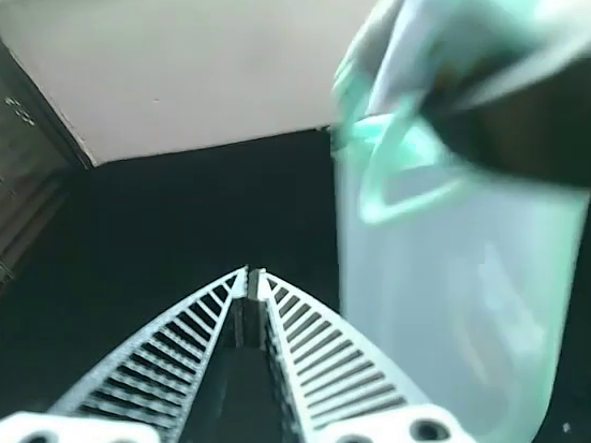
**Depth-wise, the surface at column 165, row 288 or the surface at column 145, row 83: which comes first?**
surface at column 165, row 288

**Is the surface at column 339, row 235 nearer the camera than the surface at column 223, row 328 is? True or false?**
False

**Estimate the camera's range to the surface at column 219, row 53. Give it in cm. Digits only.**
52

**More than 6 centimeters between the camera and the surface at column 448, row 437? True or false?**
True

**How far off is the surface at column 213, row 336 from whoever took this picture? Give it in cm. Digits only.**
11

**How much distance lies between the surface at column 448, row 437 and the surface at column 219, row 53, point to point? Give it in cm. Digits only.**
51

**How far is it from the surface at column 165, row 288 over to the surface at column 213, row 336? Give it in cm. Digits only.**
33

**Checking: how far is the surface at column 339, row 235 from the surface at column 145, row 83? Give it in cm. Digits only.**
31

